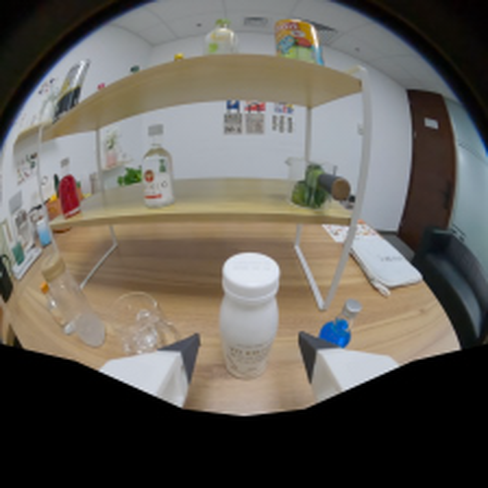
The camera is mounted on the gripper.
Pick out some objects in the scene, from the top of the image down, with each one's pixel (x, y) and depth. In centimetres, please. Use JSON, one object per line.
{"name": "green plant", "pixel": [112, 136], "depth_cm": 98.8}
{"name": "green plant", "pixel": [133, 175], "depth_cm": 122.0}
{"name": "clear bottle", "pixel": [157, 179], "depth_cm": 18.7}
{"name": "green plant", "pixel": [308, 192], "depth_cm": 19.6}
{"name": "glass pitcher", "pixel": [308, 192], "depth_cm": 19.6}
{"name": "white cloth bag", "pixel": [380, 262], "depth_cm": 35.5}
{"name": "white plastic bottle", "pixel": [249, 310], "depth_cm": 12.1}
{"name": "glass pitcher", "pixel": [140, 325], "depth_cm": 19.9}
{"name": "clear bottle", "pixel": [336, 332], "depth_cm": 17.0}

